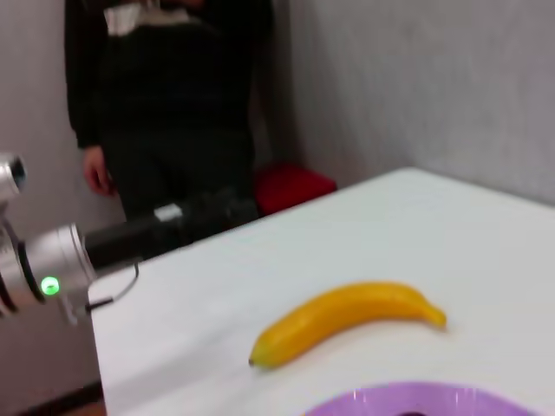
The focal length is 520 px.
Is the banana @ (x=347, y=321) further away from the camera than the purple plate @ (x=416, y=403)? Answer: Yes
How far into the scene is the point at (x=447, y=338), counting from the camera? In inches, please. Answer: 19.2 in
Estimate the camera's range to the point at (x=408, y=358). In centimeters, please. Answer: 47.3 cm
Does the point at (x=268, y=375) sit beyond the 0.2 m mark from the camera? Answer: Yes
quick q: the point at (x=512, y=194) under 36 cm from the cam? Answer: No
